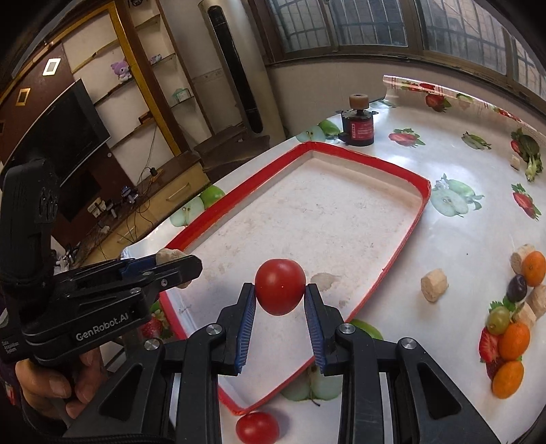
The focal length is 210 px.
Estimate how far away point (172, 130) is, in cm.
156.7
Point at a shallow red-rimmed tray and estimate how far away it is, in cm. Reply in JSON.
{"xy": [336, 210], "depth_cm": 23.9}
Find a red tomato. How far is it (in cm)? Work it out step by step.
Pixel: (279, 281)
Edges: (255, 287), (304, 287)
Size in pixels = 304 − 255 = 49 px
True size ≈ 2.8 cm
Distance from the camera = focal length × true size / size in pixels = 210 × 2.8 / 49 = 12.0 cm
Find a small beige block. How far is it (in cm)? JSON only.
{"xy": [435, 284], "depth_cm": 13.4}
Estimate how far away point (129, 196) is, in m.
1.398
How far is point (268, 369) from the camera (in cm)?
14.8
